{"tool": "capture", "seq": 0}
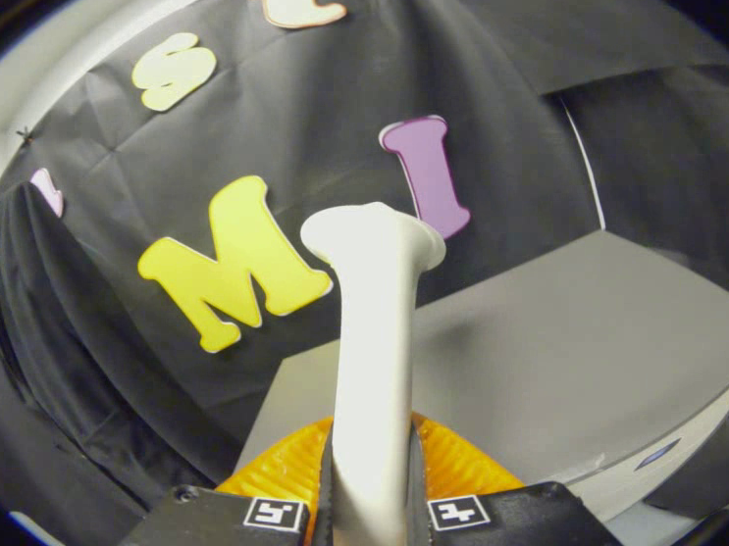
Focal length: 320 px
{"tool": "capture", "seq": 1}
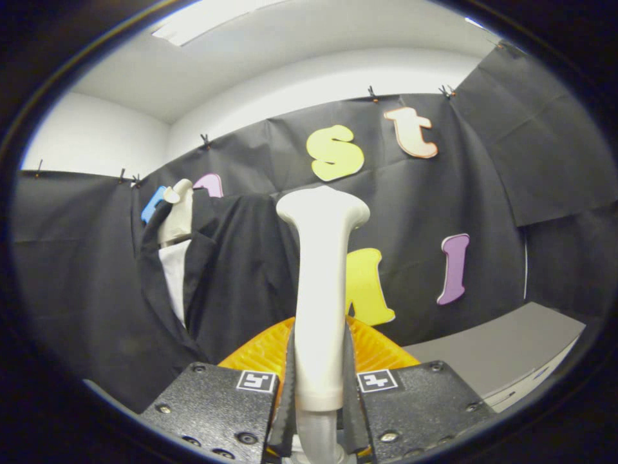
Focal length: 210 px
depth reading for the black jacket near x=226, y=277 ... 29.3 cm.
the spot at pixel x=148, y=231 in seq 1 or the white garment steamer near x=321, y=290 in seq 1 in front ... The white garment steamer near x=321, y=290 in seq 1.
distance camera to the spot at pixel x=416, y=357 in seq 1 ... 36.0 cm.
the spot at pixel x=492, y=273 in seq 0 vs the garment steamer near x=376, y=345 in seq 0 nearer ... The garment steamer near x=376, y=345 in seq 0.
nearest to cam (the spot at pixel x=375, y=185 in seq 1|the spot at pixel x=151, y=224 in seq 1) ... The spot at pixel x=151, y=224 in seq 1.
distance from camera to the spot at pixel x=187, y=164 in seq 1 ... 88.5 cm.
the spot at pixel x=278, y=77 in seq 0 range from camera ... 47.8 cm.
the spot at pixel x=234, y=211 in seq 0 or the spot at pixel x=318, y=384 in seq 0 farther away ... The spot at pixel x=234, y=211 in seq 0.
